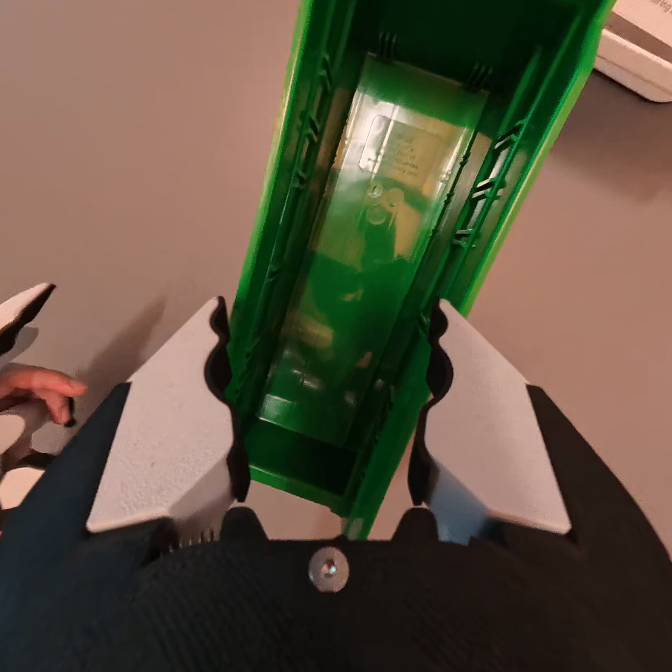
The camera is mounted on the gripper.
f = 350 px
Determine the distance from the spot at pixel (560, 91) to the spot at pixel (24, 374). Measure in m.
0.345 meters
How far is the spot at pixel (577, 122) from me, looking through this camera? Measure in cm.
26.9 centimeters
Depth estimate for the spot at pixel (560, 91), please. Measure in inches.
4.8 inches
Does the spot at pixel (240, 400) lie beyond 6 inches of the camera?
Yes
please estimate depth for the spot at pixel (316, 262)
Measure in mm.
230 millimeters
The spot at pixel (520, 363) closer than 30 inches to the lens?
Yes
